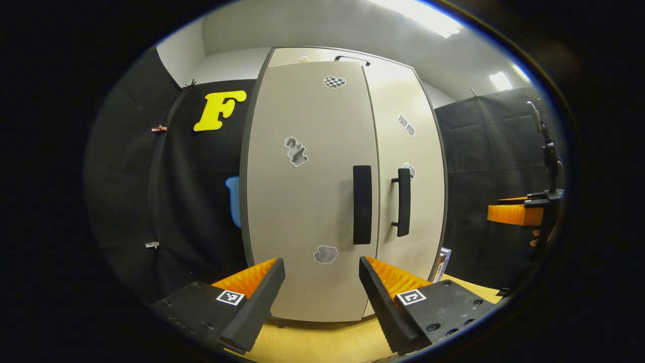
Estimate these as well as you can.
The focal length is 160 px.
Q: Give me the depth of the spot at x=443, y=231.
(1) 0.648 m (2) 0.339 m (3) 1.239 m
A: 2
Q: Give me the depth of the spot at x=403, y=275.
(1) 0.096 m (2) 0.067 m
A: 1
Q: Give me the depth of the spot at x=296, y=87.
(1) 0.068 m (2) 0.677 m (3) 0.314 m (4) 0.146 m
A: 3
Q: Give me the depth of the spot at x=226, y=186.
(1) 0.330 m (2) 0.683 m (3) 0.160 m (4) 0.077 m
A: 2
Q: Give me the depth of the spot at x=213, y=236.
(1) 0.343 m (2) 0.185 m (3) 0.635 m
A: 3
